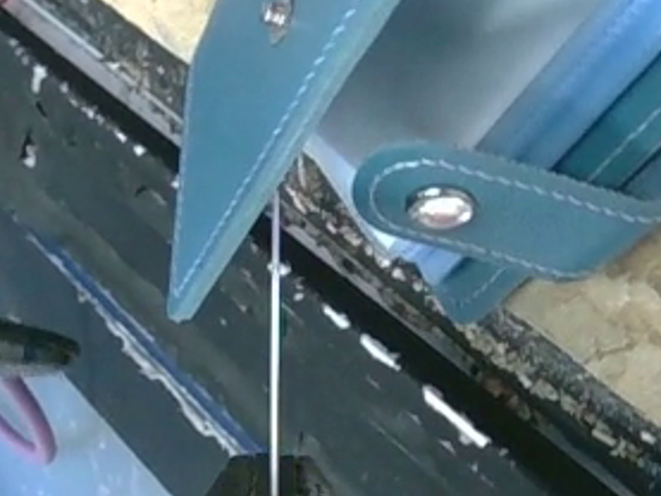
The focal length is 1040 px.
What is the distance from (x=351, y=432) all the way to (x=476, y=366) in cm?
4.2

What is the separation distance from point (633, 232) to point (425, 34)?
43 millimetres

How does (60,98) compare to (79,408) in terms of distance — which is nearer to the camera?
(60,98)

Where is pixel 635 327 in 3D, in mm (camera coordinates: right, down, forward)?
(51, 14, 176)

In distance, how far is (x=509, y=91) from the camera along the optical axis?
6.06 inches

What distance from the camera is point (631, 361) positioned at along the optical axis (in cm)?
17.9

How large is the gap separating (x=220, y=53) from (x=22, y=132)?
0.600 feet

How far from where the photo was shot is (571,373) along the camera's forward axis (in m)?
0.194

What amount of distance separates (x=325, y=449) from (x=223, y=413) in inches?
1.64

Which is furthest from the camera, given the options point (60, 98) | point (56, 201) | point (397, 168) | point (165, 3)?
point (56, 201)

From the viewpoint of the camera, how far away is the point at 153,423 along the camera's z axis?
0.313 meters

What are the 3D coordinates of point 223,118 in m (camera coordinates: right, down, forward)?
(-0.016, -0.019, 0.156)

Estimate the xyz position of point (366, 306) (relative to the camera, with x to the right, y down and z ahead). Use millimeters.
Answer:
(8, 13, 231)

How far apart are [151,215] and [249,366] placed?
0.051 metres

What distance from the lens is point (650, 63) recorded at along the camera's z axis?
144 millimetres

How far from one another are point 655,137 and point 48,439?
280 millimetres

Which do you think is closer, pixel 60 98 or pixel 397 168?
pixel 397 168

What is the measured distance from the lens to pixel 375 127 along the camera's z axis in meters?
0.171

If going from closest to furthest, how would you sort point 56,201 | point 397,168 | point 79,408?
1. point 397,168
2. point 56,201
3. point 79,408

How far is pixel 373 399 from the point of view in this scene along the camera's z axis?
232mm

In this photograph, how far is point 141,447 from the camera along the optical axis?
1.069ft

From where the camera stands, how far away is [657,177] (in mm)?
153
